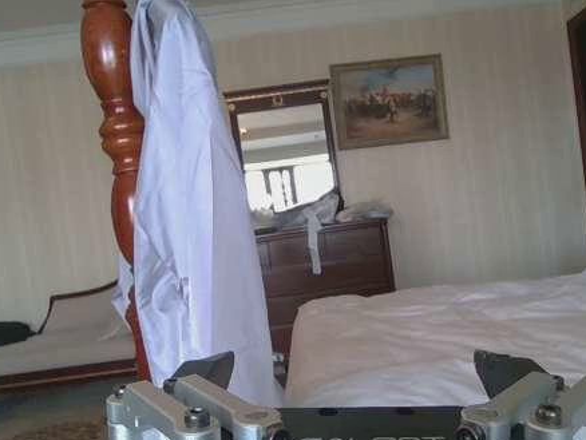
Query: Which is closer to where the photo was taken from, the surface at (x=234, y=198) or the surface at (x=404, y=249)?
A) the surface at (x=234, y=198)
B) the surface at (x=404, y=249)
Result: A)
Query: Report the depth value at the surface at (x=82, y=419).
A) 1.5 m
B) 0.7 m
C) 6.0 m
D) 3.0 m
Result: D)
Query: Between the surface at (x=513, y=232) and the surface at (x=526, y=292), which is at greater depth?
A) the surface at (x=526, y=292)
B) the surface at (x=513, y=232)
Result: B)
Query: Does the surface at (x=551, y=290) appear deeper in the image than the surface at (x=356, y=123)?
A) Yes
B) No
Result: B)
